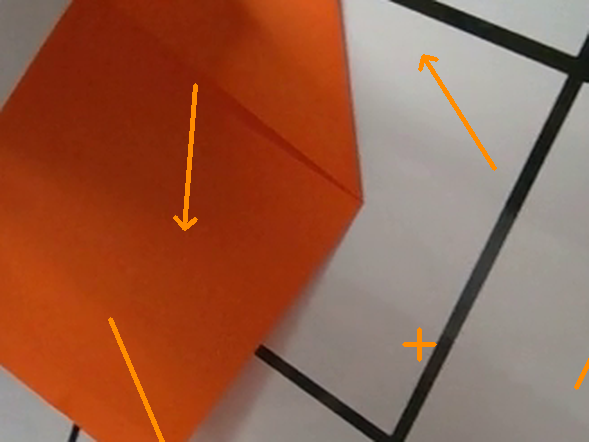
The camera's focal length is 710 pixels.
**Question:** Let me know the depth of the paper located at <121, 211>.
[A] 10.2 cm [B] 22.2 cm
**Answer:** [B] 22.2 cm

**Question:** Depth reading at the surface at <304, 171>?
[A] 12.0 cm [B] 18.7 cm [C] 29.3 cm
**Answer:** [B] 18.7 cm

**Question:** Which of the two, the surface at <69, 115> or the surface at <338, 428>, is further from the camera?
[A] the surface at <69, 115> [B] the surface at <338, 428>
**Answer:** [A] the surface at <69, 115>

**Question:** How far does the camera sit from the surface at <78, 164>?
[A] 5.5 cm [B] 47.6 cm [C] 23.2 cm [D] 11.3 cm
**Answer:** [C] 23.2 cm

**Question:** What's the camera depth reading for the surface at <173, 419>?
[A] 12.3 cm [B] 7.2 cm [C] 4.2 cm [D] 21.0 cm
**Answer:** [D] 21.0 cm

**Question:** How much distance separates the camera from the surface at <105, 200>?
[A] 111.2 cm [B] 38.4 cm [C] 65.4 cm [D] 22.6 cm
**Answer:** [D] 22.6 cm

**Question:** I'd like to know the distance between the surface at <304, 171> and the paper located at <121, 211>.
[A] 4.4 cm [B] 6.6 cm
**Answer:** [B] 6.6 cm

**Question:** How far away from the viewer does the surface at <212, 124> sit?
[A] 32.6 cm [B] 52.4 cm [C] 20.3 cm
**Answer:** [C] 20.3 cm

